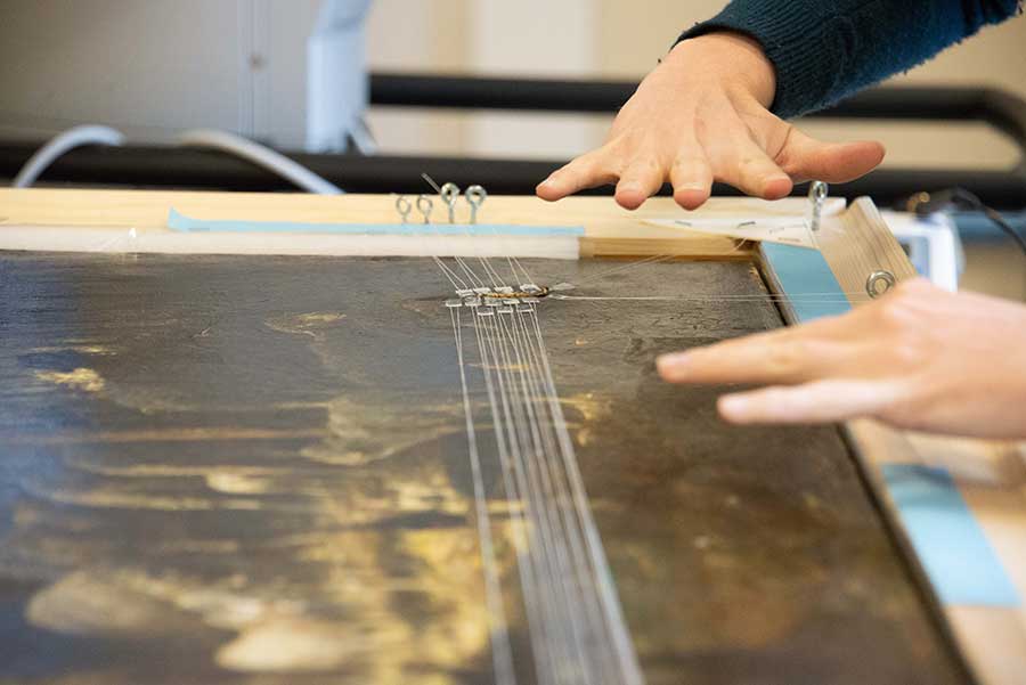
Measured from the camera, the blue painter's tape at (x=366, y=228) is 38.1 inches away.
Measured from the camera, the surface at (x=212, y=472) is 28.3 inches away.
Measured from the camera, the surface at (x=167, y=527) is 27.1 inches away.
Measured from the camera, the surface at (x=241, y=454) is 28.7 inches away.
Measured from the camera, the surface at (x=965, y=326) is 27.8 inches away.
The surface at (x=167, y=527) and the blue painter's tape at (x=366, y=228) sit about 12.3 inches from each other.
